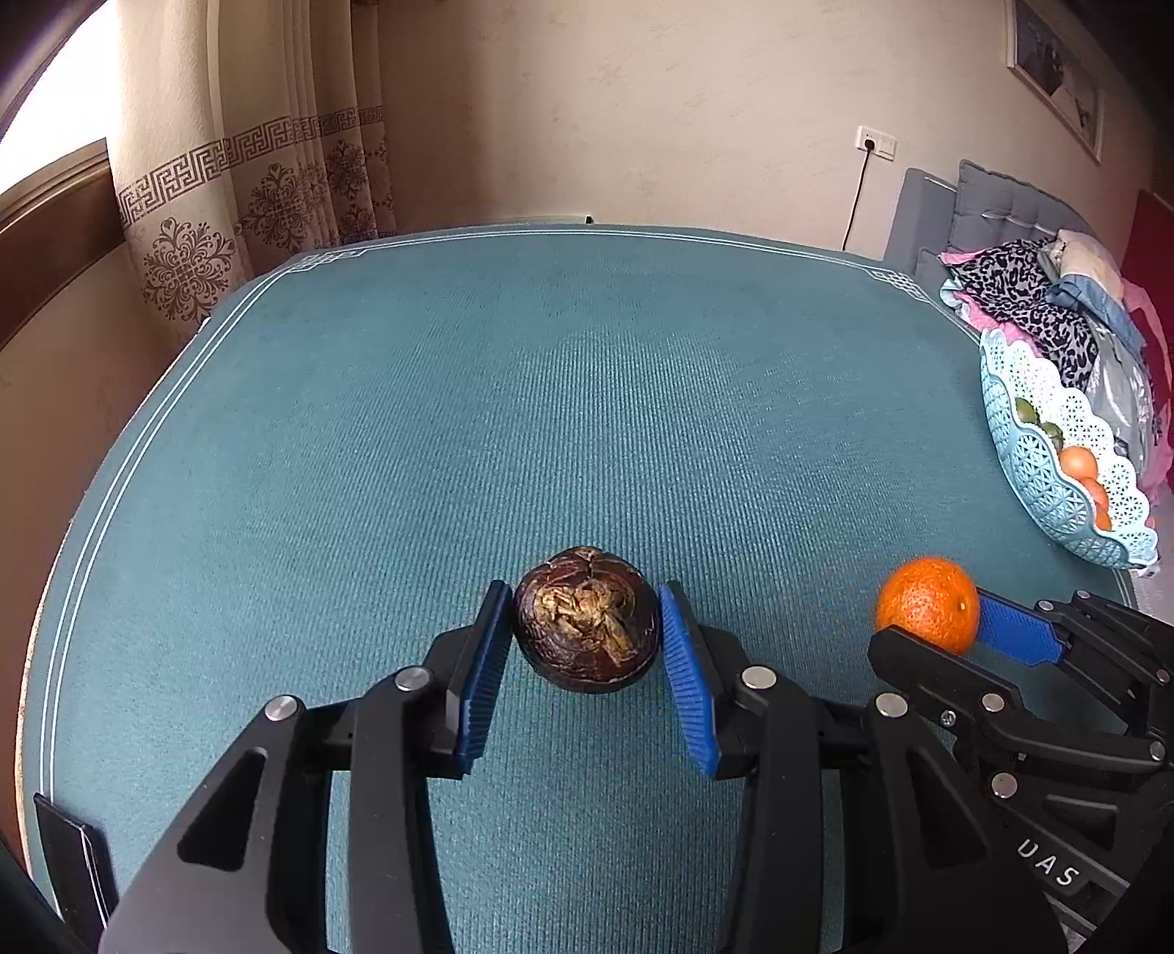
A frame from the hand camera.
If the orange @ (x=931, y=597) shifted slightly right in the frame, would the horizontal distance between the orange @ (x=931, y=597) and the dark brown wrinkled fruit @ (x=588, y=621) shrink? no
Counting the dark brown wrinkled fruit @ (x=588, y=621) and the orange @ (x=931, y=597), how many lie further right in the image than the orange @ (x=931, y=597): one or none? none
